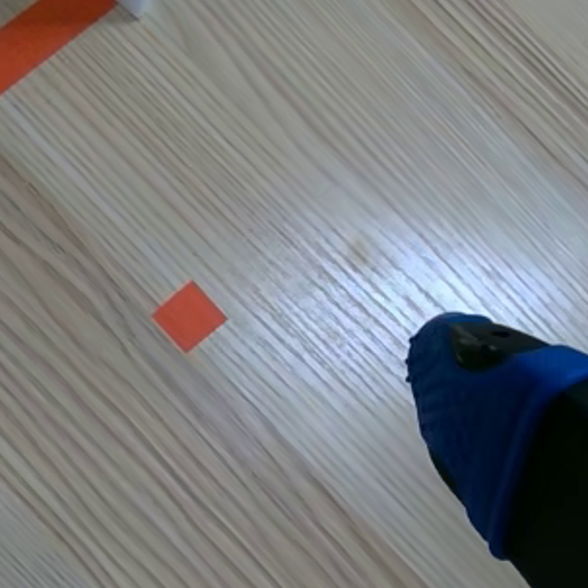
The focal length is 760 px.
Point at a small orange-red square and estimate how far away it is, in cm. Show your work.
Position in the image: (189, 317)
Opposite edges: (170, 297), (207, 337)
Size in the image = sqrt((207 - 170)^2 + (337 - 297)^2) = 54 px
Real size: about 1.9 cm
Distance from the camera = focal length * real size / size in the image = 760 * 1.9 / 54 = 26.7 cm
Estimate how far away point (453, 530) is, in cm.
27.6
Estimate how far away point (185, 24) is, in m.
0.292
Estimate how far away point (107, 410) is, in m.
0.263
